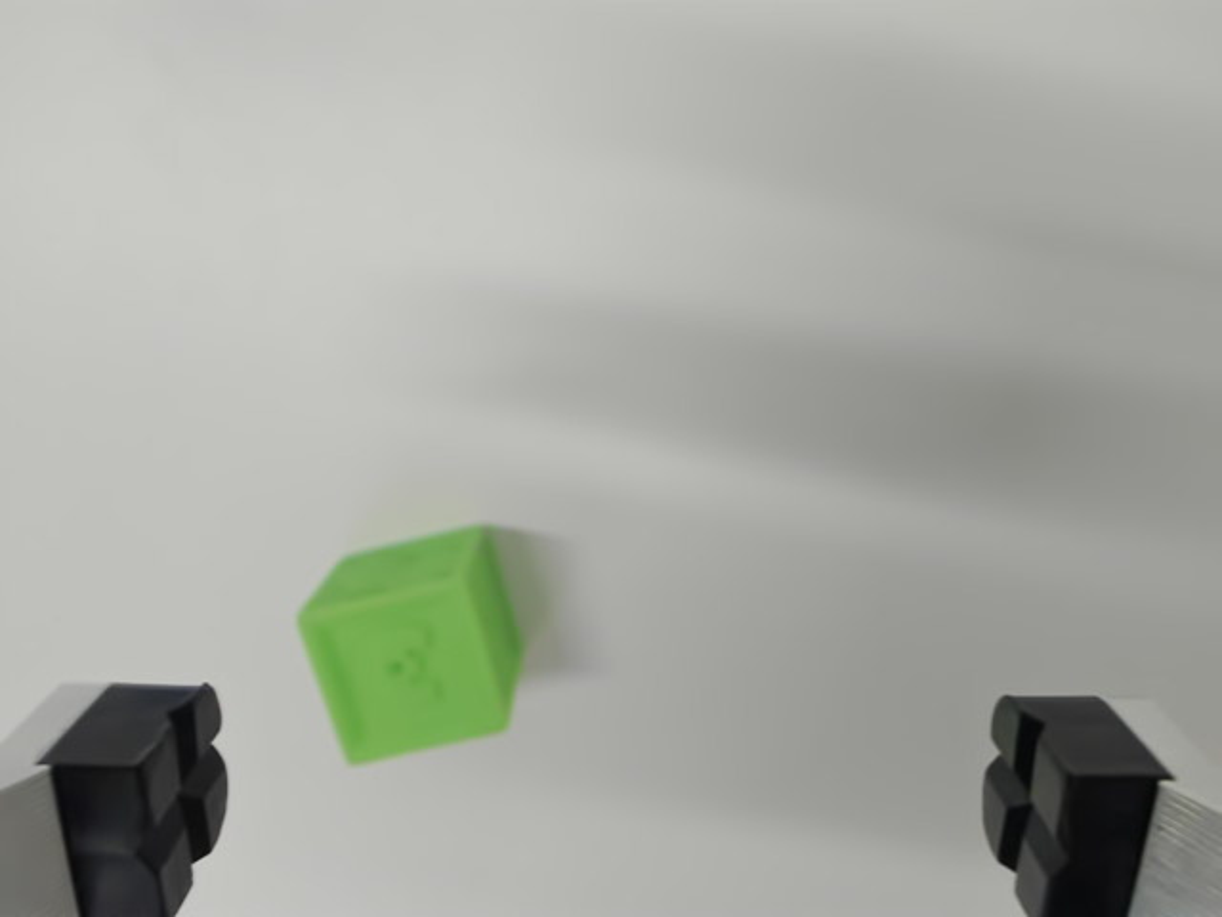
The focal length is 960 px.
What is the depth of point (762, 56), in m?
0.306
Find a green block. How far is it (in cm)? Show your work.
Pixel: (409, 631)
Edges: (388, 546), (437, 744)
Size in pixels = √((437 - 388)² + (744 - 546)²) = 204 px
Actual size ≈ 7.0 cm
Distance from the camera = focal length × actual size / size in pixels = 960 × 7.0 / 204 = 32.9 cm
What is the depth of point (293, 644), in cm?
35.5
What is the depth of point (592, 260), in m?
0.321
